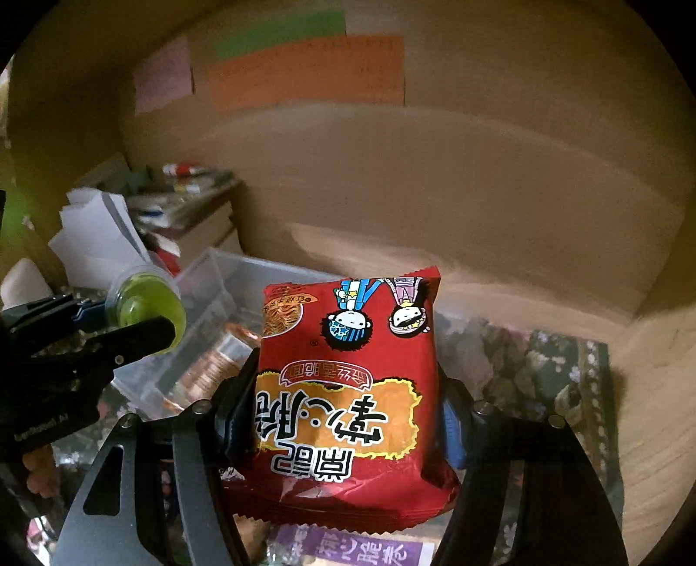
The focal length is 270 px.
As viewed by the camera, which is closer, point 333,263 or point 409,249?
point 409,249

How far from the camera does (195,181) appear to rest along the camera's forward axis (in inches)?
9.97

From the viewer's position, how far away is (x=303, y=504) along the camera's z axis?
0.203 feet

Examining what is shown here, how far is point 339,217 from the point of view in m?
0.267

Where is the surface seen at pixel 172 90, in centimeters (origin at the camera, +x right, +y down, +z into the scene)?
(-21.1, -24.8, 21.4)

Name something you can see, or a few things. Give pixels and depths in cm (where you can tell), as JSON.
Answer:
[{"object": "red bag", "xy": [348, 392], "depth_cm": 8.5}, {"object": "bin", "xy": [209, 278], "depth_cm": 24.5}, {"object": "cup", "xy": [144, 304], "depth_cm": 12.8}, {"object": "purple packet", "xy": [348, 548]}]

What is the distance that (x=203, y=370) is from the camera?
194mm

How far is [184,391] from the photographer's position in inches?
7.11

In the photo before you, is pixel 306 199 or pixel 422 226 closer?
pixel 422 226

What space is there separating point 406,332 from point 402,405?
0.028 meters

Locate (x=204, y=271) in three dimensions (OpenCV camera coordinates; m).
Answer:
(-0.133, -0.018, 0.236)

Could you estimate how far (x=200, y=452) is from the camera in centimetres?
5.4

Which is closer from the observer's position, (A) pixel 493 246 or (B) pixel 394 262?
(A) pixel 493 246

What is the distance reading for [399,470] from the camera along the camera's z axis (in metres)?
0.065

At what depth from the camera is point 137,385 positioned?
165 millimetres

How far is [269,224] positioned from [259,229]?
0.020 metres

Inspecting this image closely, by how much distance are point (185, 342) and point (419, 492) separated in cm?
24.0

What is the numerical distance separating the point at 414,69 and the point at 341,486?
0.245 meters
